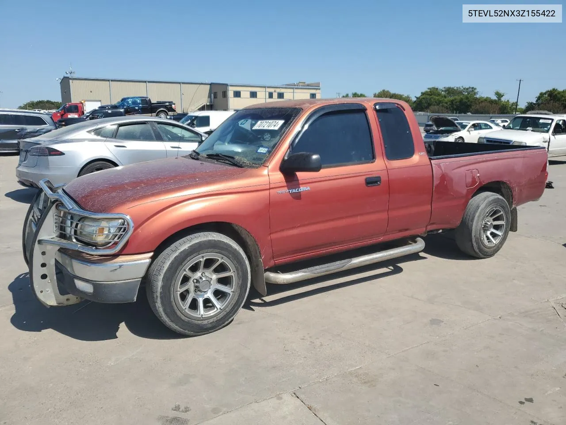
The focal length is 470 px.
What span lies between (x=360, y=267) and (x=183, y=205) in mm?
2661

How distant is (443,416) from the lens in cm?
289

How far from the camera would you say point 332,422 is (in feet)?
9.27

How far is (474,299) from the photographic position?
4.68m

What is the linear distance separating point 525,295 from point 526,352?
130 cm

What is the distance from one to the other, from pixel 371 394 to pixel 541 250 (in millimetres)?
4373

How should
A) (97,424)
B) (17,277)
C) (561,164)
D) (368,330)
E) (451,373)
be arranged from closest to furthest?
(97,424)
(451,373)
(368,330)
(17,277)
(561,164)

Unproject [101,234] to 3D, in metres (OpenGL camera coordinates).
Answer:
(-1.34, -0.16, -3.48)

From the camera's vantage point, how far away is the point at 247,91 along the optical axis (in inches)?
2378

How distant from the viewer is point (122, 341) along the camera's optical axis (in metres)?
3.83

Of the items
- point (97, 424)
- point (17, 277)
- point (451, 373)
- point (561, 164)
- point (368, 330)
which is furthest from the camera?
point (561, 164)

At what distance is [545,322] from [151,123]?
7.52 meters

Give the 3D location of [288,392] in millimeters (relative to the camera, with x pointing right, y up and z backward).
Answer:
(37, -1188, -3131)

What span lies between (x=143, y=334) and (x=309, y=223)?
5.65ft

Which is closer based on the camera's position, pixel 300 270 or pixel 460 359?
pixel 460 359

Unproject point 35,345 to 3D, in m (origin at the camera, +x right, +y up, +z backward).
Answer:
(-1.97, -1.06, -3.76)

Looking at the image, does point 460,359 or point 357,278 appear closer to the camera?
point 460,359

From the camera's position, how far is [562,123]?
16219 millimetres

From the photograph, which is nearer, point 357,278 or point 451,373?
point 451,373

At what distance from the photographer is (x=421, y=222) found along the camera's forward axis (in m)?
5.18

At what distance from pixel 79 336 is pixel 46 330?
1.16 ft

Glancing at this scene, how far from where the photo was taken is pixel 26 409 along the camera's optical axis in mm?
2953

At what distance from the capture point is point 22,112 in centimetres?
1739
